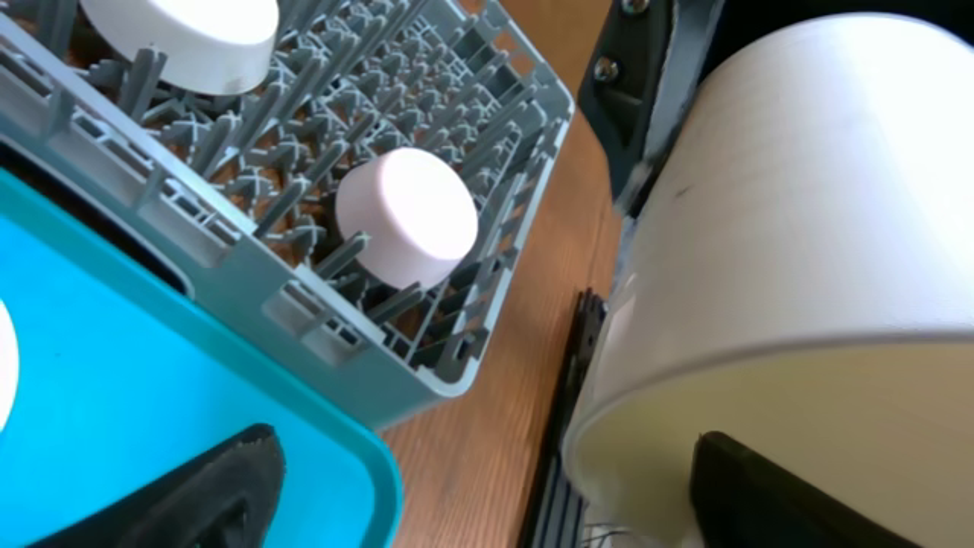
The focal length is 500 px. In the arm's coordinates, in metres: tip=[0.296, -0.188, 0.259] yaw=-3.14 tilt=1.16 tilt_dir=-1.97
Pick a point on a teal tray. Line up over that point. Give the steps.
Teal tray: pixel (143, 385)
Going straight down, the gripper lands at: (152, 527)
Offset right in the image: about -0.029 m
Offset up in the image: about 0.073 m
Image right, in the arm's axes = (cos(yaw), sin(yaw)) = (cos(-3.14), sin(-3.14)) = (-1.000, -0.002)
Image up, in the arm's axes = (-sin(yaw), cos(yaw)) = (0.002, -1.000)
Move = offset right * image right + offset up * image up = -0.029 * (-1.000, -0.002) + 0.073 * (0.002, -1.000) = (0.029, -0.073) m
Target = tip + move = (0.296, -0.188) + (0.029, -0.073) = (0.325, -0.261) m
Distance to move = sqrt(0.029^2 + (-0.073)^2) = 0.079 m
Lined up already (within 0.02 m)? 0.079 >= 0.02, so no
